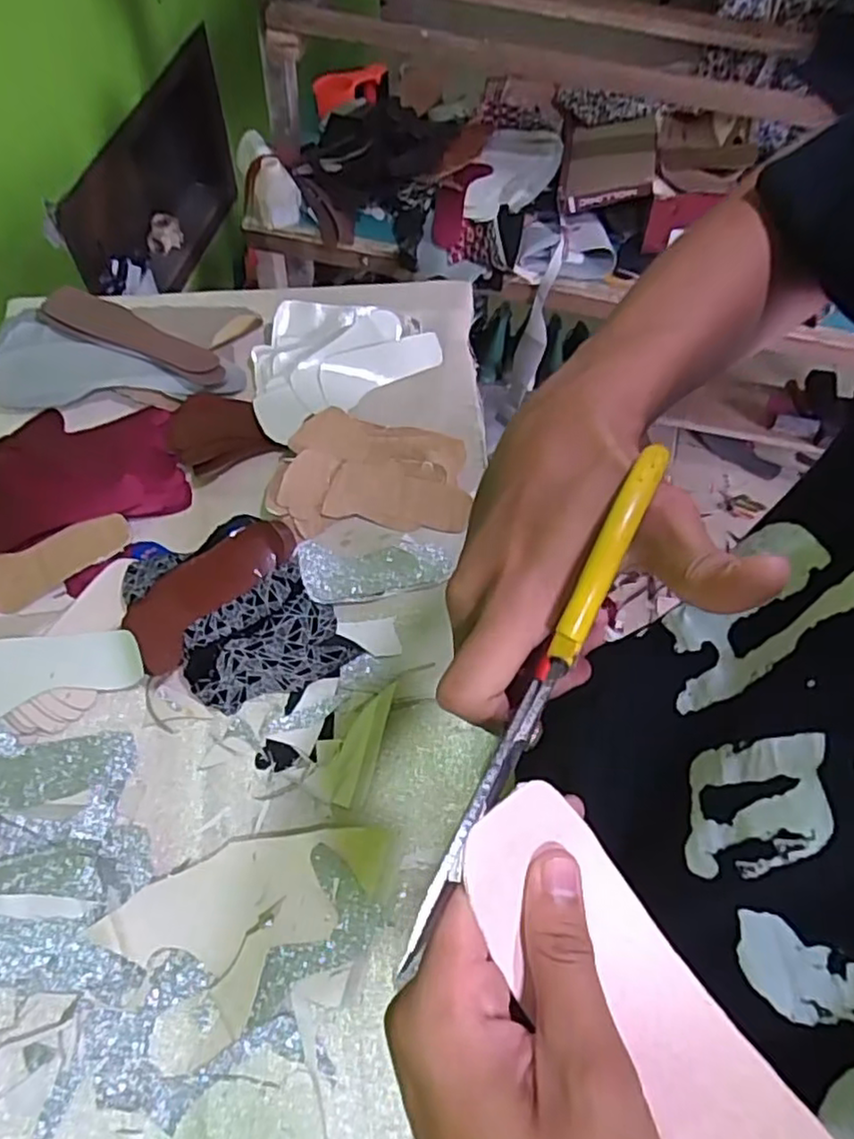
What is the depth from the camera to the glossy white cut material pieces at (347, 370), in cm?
83.8
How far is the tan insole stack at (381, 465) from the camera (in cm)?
76.7
